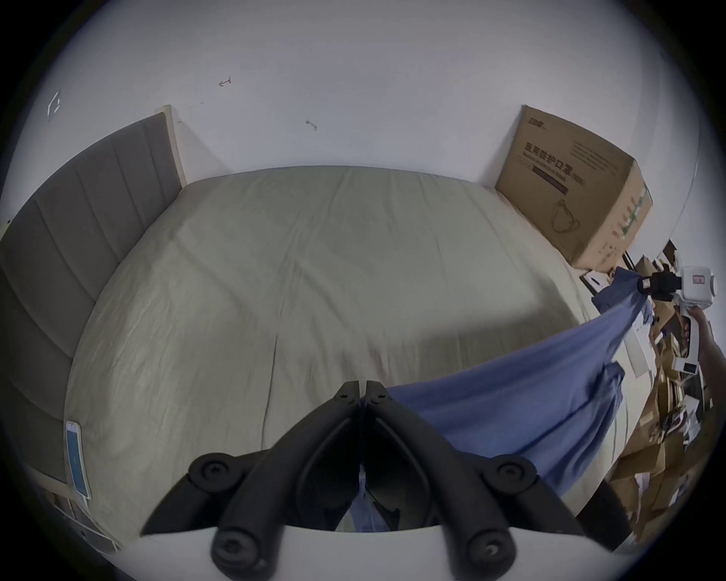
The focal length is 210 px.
### What distance separates the spot at pixel <253, 228> from the spot at pixel <501, 299>? In meters, please. Leave out the unit.
0.557

### Is it the case that the spot at pixel <495, 161> is closer to the camera than the spot at pixel <501, 299>? (yes/no)
no

### What's the straight distance from the spot at pixel <495, 161> over to the spot at pixel <234, 200>? In meters, please. Leave out the unit.
1.140

### So how far is the spot at pixel <281, 328> from the spot at pixel <367, 356>? In meters, please. Leave out the unit.
0.127

